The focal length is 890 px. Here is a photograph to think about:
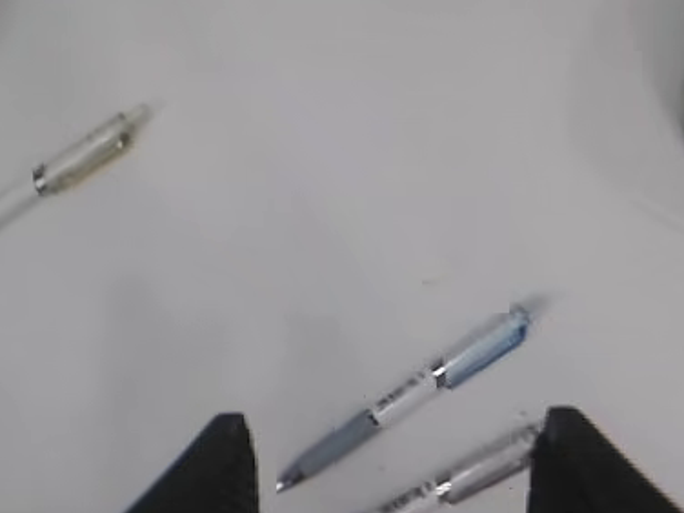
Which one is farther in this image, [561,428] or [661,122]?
[661,122]

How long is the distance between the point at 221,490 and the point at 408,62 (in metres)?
0.359

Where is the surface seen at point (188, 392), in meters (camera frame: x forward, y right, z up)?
(0.422, -0.071, -0.063)

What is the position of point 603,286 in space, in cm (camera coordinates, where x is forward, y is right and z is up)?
(40.8, 12.1, -1.4)

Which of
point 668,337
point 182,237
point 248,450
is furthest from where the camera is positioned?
point 182,237

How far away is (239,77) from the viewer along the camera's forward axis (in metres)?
0.440

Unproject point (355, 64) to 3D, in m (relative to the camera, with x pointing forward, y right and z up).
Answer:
(0.435, 0.007, 0.094)

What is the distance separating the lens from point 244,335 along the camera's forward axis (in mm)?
423

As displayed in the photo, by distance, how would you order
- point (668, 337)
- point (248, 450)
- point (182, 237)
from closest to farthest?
point (248, 450), point (668, 337), point (182, 237)

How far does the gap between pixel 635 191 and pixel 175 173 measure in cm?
22.0

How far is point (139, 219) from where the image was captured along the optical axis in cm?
43.6

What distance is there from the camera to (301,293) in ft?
1.386

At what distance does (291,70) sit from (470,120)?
0.091m

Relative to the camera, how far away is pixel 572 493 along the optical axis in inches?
3.75

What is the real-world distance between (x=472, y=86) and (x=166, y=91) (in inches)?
5.88

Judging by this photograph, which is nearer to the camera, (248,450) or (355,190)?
(248,450)

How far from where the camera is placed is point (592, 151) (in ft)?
1.366

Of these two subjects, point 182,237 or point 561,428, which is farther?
point 182,237

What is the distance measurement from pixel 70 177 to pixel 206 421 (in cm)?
13.5

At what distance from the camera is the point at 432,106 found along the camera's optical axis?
0.428 meters

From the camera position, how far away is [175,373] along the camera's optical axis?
1.391ft

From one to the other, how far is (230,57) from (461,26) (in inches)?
4.50

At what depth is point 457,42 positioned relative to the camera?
1.414ft
